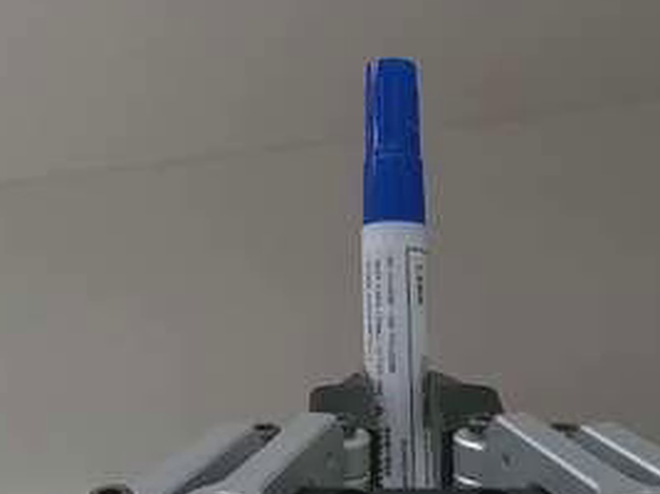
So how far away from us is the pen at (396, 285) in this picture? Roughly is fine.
22 centimetres, roughly.

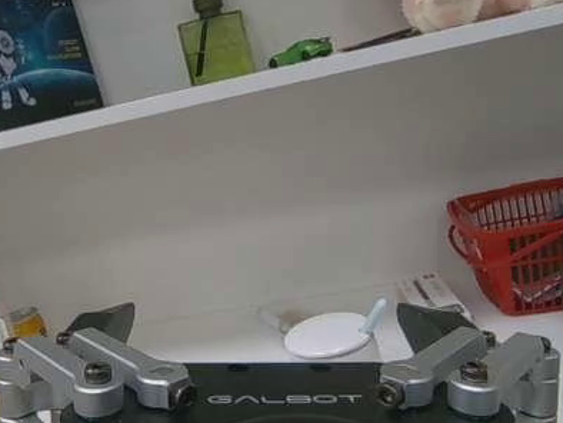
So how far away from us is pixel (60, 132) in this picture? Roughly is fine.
51 centimetres, roughly.

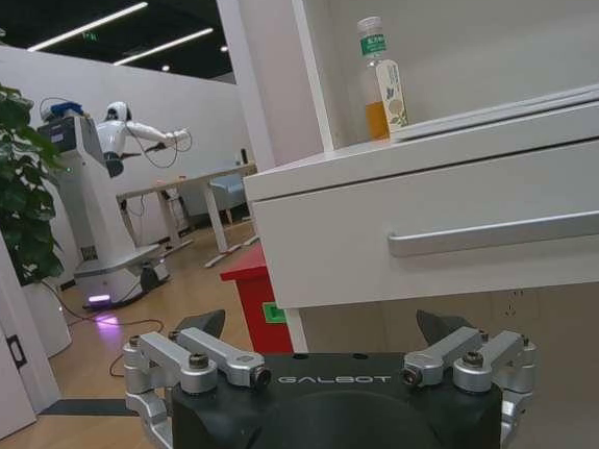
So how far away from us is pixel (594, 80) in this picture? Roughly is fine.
77 centimetres, roughly.

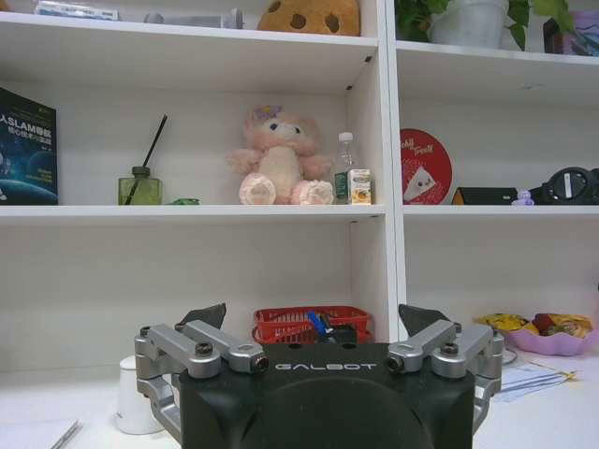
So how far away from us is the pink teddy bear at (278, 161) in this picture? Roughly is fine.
80 centimetres, roughly.

